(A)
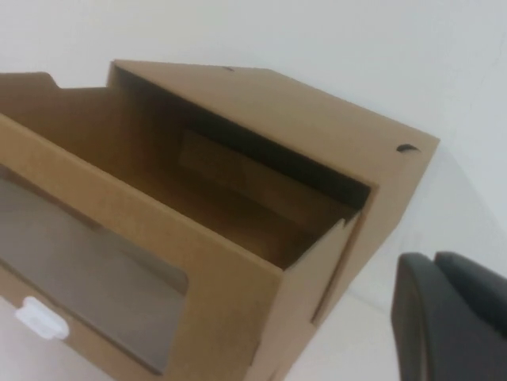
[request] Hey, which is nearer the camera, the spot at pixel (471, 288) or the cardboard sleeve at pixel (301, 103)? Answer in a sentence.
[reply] Comparing the spot at pixel (471, 288) with the cardboard sleeve at pixel (301, 103), the nearer to the camera is the spot at pixel (471, 288).
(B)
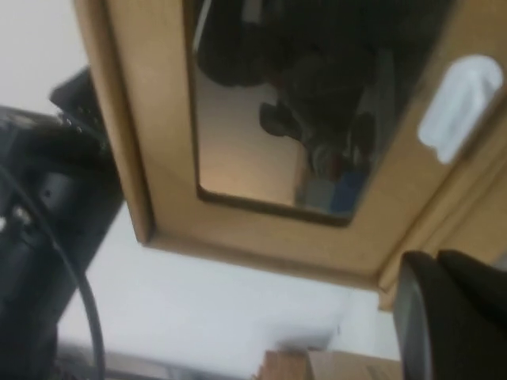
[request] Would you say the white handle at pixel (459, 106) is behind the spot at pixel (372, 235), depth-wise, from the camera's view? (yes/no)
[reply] No.
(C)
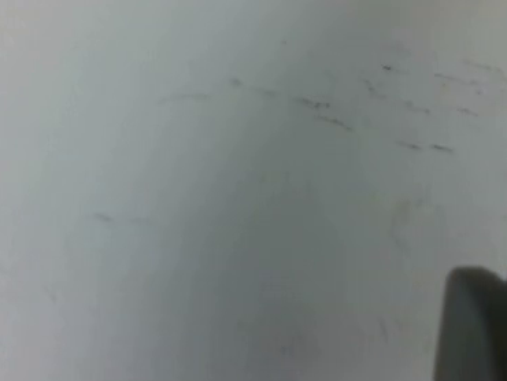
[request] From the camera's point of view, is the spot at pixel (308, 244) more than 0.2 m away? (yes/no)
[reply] Yes.
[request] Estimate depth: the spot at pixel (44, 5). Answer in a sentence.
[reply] The camera is separated from the spot at pixel (44, 5) by 0.459 m.
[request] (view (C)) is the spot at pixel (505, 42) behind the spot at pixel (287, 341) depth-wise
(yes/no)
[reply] Yes.
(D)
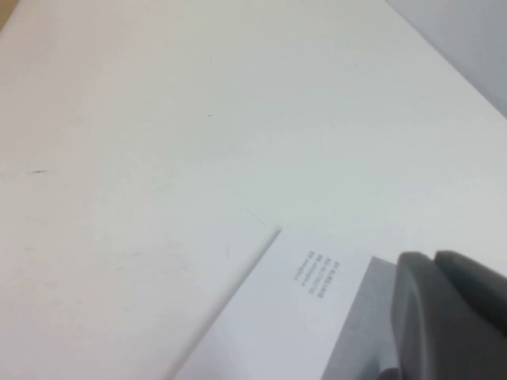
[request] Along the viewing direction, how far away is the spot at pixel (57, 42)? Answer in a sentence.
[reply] In this image, the depth of the spot at pixel (57, 42) is roughly 0.518 m.
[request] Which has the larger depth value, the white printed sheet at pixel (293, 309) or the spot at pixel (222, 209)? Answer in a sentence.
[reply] In this photo, of the white printed sheet at pixel (293, 309) and the spot at pixel (222, 209), the more distant one is the spot at pixel (222, 209).
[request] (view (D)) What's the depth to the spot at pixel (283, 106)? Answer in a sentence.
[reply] From where the picture was taken, the spot at pixel (283, 106) is about 0.443 m away.
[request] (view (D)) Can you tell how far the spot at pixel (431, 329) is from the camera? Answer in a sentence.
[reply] The camera sees the spot at pixel (431, 329) at a depth of 0.066 m.
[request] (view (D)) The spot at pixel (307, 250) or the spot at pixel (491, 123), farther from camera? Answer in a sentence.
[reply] Of the spot at pixel (307, 250) and the spot at pixel (491, 123), the one farther from the camera is the spot at pixel (491, 123).
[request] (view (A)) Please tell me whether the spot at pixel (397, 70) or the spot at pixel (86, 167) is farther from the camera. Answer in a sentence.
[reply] Out of the spot at pixel (397, 70) and the spot at pixel (86, 167), the one further from the camera is the spot at pixel (397, 70).
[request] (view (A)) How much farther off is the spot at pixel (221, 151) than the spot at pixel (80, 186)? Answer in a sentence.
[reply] The additional distance from the camera to the spot at pixel (221, 151), beyond the spot at pixel (80, 186), is 0.340 m.
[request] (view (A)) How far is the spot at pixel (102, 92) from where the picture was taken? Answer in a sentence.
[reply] The camera sees the spot at pixel (102, 92) at a depth of 0.471 m.
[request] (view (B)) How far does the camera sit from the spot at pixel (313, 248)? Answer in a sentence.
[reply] The spot at pixel (313, 248) is at a depth of 0.250 m.
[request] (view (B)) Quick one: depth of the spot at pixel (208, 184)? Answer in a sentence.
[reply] In camera coordinates, the spot at pixel (208, 184) has a depth of 0.221 m.
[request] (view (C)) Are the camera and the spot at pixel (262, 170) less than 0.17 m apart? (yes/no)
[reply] No.
